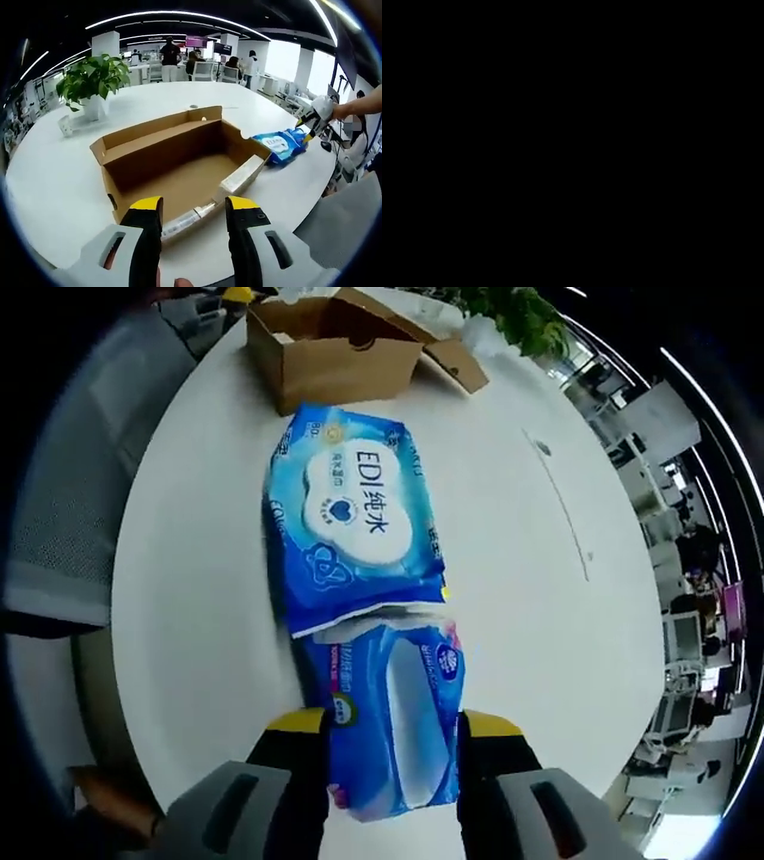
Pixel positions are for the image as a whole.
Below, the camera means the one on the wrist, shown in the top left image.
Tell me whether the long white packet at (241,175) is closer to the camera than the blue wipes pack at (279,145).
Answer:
yep
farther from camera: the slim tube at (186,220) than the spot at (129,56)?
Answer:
nope
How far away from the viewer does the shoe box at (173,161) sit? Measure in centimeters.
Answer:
28.0 cm
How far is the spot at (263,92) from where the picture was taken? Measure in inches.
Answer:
153.3 in
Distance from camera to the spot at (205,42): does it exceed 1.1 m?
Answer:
yep
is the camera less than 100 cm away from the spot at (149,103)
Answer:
yep
